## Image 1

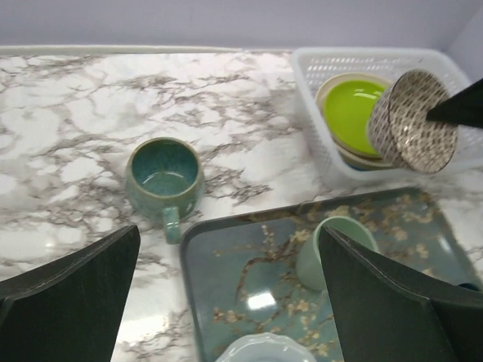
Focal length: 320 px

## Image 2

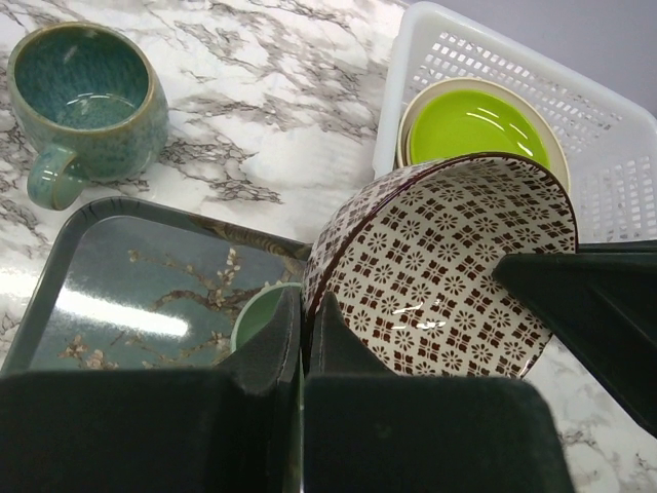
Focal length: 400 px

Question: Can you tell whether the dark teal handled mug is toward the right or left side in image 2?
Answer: left

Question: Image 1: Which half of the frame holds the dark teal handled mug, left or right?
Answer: left

